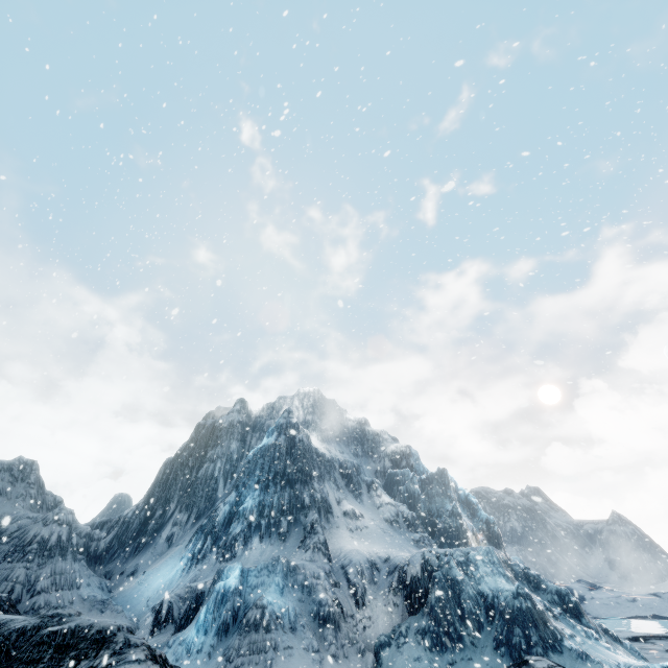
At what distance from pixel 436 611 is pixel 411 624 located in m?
1.55

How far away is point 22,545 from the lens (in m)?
21.0

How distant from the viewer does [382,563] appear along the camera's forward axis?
22.8 m

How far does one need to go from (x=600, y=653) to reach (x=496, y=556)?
5740 mm

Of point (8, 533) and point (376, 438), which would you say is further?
point (376, 438)

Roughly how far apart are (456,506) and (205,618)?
1021 inches

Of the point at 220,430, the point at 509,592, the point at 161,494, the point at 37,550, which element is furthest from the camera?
the point at 220,430

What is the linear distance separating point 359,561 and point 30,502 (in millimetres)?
26147

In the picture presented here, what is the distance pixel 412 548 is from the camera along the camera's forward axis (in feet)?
91.2

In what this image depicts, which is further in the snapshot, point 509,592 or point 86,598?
point 86,598

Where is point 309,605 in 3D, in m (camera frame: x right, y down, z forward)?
(-1.24, 13.70, 16.83)

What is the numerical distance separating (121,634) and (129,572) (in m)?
26.2

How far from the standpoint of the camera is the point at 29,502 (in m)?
26.3

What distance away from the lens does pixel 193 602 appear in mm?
18062

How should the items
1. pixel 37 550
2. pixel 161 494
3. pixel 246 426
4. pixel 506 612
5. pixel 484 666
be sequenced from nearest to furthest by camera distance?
1. pixel 484 666
2. pixel 506 612
3. pixel 37 550
4. pixel 161 494
5. pixel 246 426

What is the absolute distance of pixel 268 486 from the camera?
98.4ft

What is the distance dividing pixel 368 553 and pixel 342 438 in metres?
23.7

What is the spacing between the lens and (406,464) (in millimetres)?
41969

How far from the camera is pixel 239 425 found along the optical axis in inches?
1769

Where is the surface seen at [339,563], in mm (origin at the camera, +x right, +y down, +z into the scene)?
(383, 15305, 22312)

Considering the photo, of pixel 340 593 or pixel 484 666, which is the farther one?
pixel 340 593

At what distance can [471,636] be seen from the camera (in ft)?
52.4

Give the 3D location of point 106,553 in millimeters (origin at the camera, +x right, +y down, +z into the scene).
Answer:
(-22281, 21564, 32781)
